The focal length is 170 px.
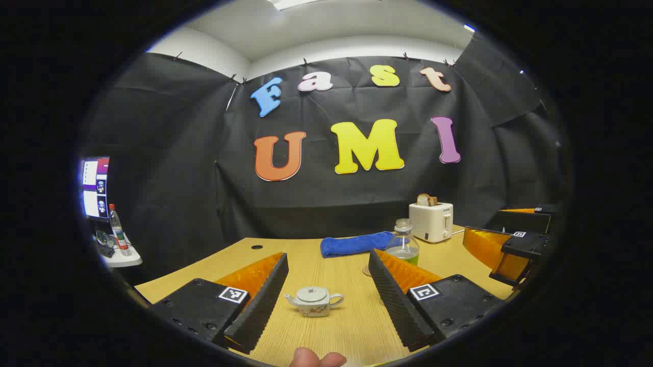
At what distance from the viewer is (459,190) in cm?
64.0

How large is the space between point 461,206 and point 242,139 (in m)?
1.332

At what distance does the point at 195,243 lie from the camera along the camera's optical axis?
0.617 meters

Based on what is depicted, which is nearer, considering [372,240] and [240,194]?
[372,240]

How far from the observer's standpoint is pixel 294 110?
0.857 metres

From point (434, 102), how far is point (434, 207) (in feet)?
2.310

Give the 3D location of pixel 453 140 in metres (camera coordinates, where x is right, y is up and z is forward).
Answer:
(0.682, 0.283, 0.640)

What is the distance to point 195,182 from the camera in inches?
27.21

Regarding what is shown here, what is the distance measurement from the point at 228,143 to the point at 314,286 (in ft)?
3.258

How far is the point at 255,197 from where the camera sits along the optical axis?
2.685 feet

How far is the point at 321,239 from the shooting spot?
742 millimetres

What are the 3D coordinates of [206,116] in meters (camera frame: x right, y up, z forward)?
(-0.765, 0.512, 0.746)

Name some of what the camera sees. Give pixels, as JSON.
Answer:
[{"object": "worktop", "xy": [352, 331]}]

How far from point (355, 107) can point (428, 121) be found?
1.334 ft

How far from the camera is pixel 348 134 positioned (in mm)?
770

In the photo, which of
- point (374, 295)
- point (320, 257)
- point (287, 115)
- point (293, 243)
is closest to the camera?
point (374, 295)

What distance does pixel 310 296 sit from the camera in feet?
0.692

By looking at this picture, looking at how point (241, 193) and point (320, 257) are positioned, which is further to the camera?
point (241, 193)
